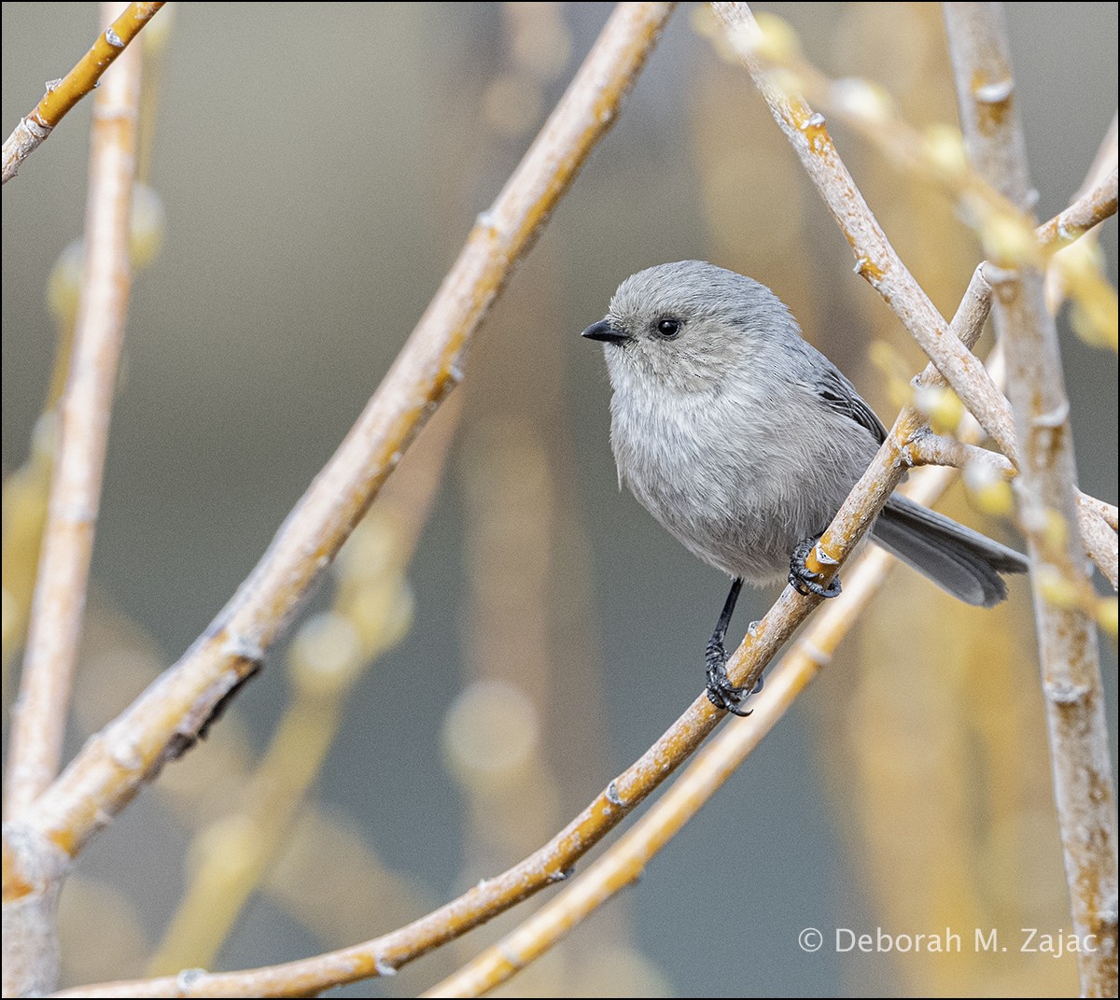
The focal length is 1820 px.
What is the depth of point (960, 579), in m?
0.33
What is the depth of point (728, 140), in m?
0.38
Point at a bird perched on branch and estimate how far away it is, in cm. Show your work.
Pixel: (755, 445)
Edges: (614, 297), (987, 607)
Apparent size = sqrt((987 - 614)^2 + (607 - 297)^2) = 485 px
True size: about 8.8 cm
Distance from the camera = focal length * true size / apparent size = 1820 * 8.8 / 485 = 33.0 cm
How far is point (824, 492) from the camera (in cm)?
32.6
